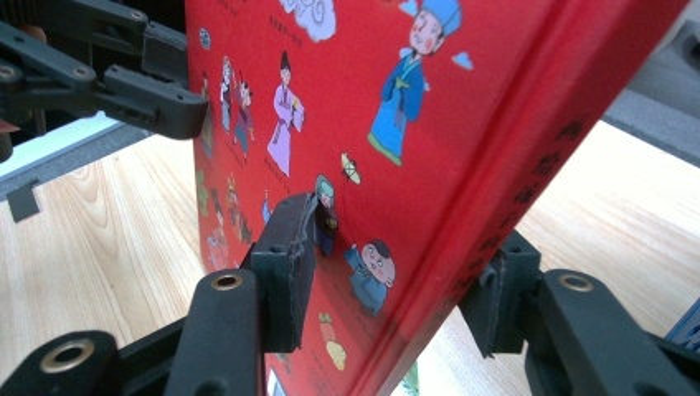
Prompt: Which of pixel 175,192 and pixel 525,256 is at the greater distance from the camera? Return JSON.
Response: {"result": "pixel 175,192"}

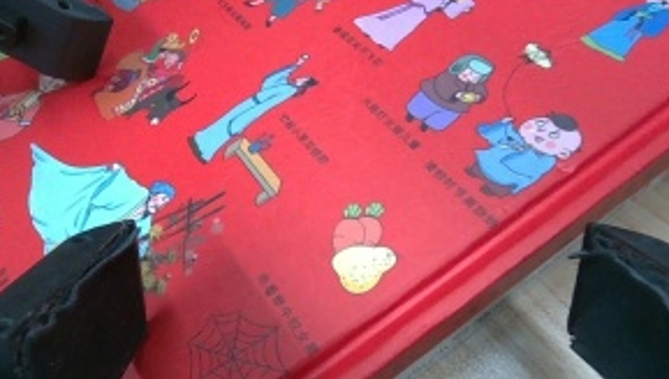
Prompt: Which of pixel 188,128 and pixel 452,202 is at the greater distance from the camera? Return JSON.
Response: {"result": "pixel 188,128"}

